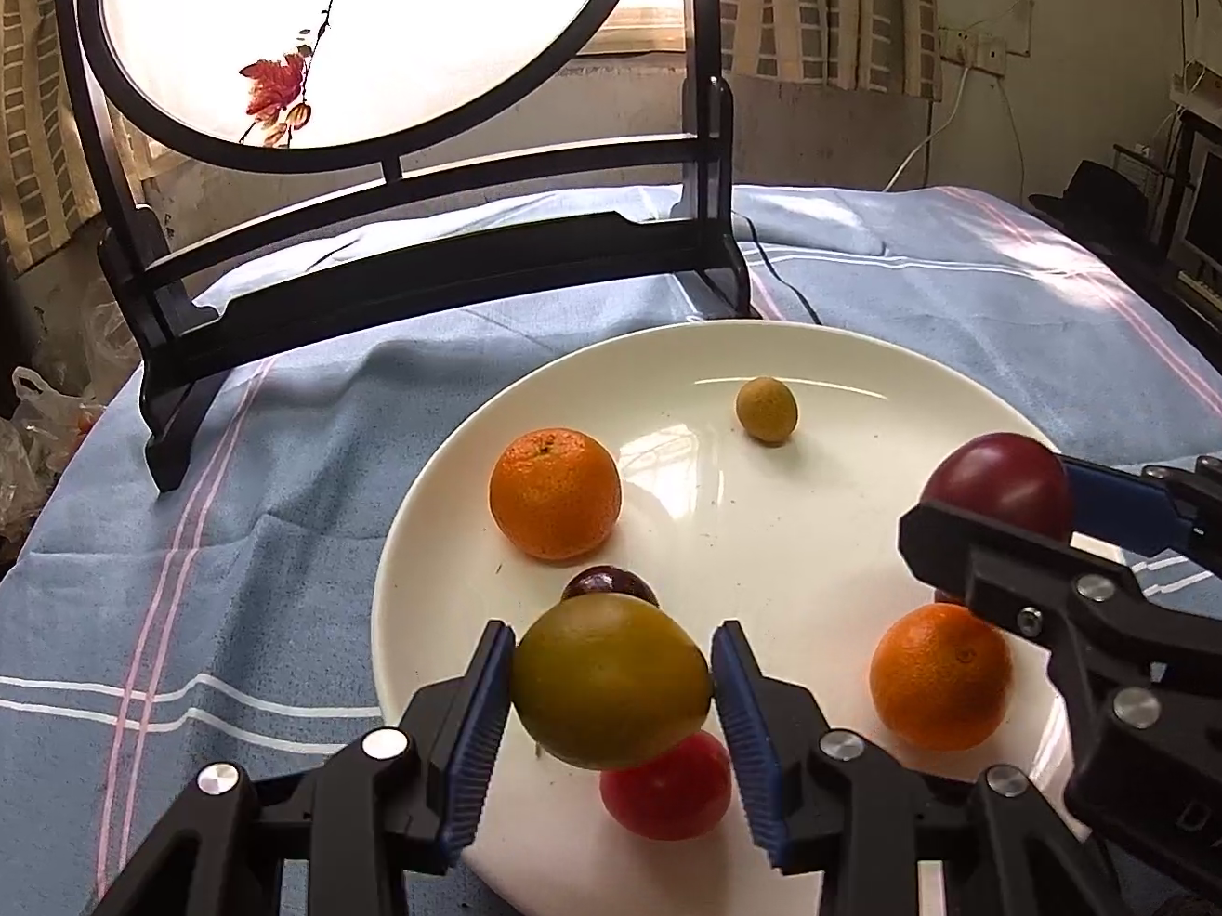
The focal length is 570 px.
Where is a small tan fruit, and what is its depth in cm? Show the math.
Pixel: (766, 411)
Edge pixels: (752, 379), (784, 444)
Size in the image = sqrt((784 - 752)^2 + (444 - 379)^2) = 72 px
Real size: about 3.0 cm
Distance from the camera = focal length * real size / size in the image = 570 * 3.0 / 72 = 23.8 cm
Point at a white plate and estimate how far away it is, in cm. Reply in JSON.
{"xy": [806, 369], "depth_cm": 24.6}
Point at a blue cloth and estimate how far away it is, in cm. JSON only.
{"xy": [248, 443], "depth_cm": 26.1}
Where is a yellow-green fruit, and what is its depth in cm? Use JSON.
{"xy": [611, 682], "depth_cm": 10.0}
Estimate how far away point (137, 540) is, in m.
0.22
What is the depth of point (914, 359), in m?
0.23
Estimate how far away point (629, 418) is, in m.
0.24
